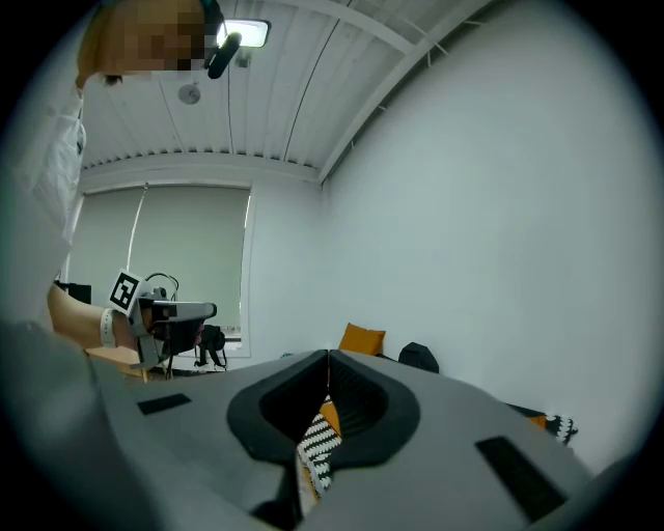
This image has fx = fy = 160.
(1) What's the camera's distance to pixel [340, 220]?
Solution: about 1.69 metres
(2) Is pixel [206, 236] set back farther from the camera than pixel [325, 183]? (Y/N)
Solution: N
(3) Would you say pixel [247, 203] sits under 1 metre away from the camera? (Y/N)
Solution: N
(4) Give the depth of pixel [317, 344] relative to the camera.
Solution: about 1.83 metres
